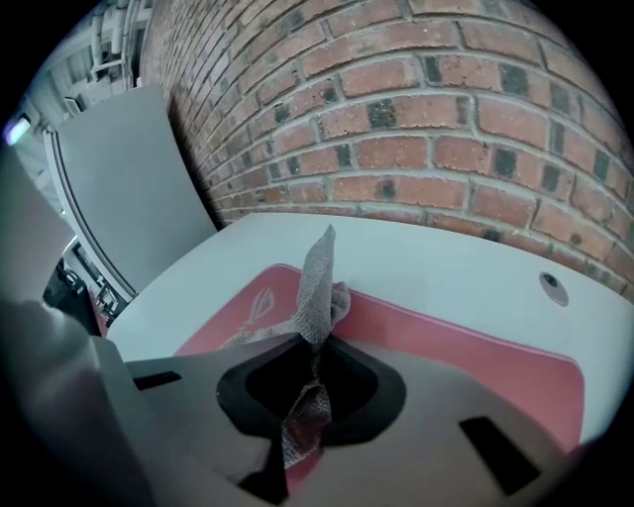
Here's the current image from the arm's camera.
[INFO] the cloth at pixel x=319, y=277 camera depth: 9.6 centimeters
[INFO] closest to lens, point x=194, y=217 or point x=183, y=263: point x=183, y=263
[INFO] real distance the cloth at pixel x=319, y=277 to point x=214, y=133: 60.3 centimeters
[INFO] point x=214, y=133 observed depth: 34.9 centimeters
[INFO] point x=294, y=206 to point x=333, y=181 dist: 13.5 centimeters
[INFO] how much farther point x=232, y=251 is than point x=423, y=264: 14.0 centimeters
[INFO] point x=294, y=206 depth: 37.1 centimeters
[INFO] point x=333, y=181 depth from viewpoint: 27.1 centimeters
